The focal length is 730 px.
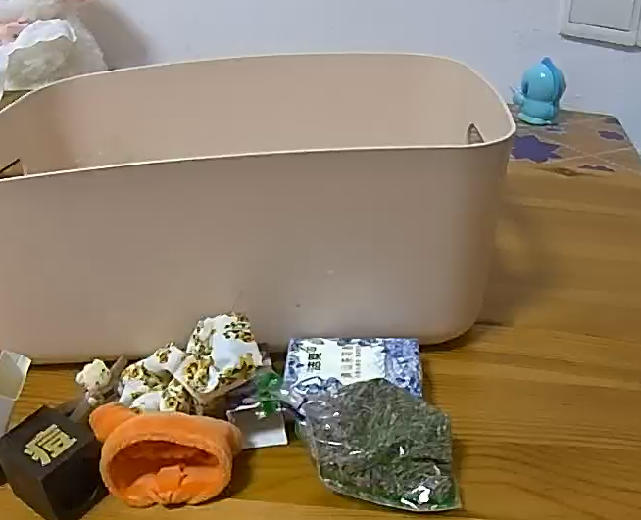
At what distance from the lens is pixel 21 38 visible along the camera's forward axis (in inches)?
27.99

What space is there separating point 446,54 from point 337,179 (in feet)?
1.73

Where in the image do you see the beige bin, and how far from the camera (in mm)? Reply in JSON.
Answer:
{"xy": [222, 229], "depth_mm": 329}

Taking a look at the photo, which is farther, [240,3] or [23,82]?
[240,3]

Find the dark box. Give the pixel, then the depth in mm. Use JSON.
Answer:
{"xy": [47, 466], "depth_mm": 273}

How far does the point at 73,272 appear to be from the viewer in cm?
34.1

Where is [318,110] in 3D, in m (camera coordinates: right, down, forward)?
(-0.003, -0.105, 0.502)

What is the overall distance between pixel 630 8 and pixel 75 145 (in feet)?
1.89

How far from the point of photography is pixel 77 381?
34.1 centimetres

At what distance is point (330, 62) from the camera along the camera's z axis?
489mm

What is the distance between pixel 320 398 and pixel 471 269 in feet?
0.35

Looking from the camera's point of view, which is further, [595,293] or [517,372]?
[595,293]

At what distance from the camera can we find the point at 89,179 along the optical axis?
313 millimetres

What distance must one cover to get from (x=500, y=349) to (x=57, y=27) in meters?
0.60

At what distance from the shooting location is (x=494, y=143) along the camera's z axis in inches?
12.60

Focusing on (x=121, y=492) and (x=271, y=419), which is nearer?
(x=121, y=492)

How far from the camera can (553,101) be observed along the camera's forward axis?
0.72 metres

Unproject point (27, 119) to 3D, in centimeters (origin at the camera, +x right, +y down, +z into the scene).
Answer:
(-19.5, -10.2, 46.1)

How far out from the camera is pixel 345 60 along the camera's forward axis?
1.600ft
